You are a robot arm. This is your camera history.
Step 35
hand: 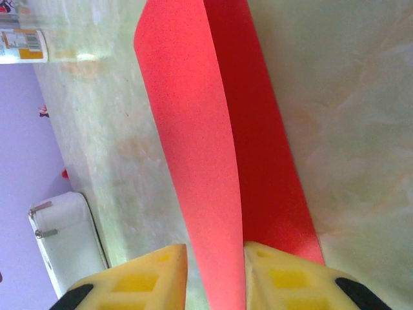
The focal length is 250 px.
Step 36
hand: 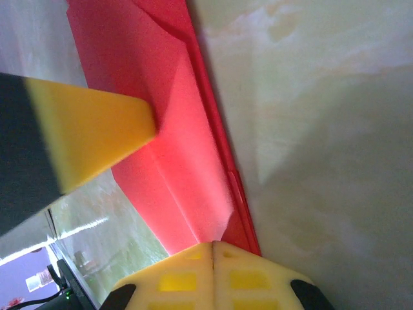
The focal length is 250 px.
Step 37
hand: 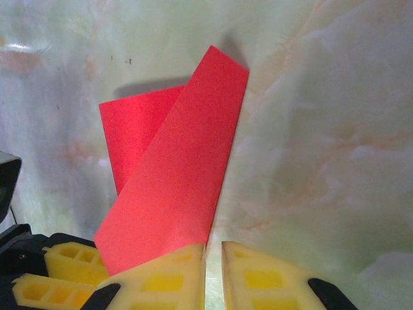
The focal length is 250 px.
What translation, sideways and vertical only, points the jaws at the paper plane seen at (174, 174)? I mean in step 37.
left by 1.5 cm, up by 2.3 cm

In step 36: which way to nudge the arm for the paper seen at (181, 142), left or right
left

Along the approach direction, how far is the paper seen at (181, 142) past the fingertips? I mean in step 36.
1.5 cm

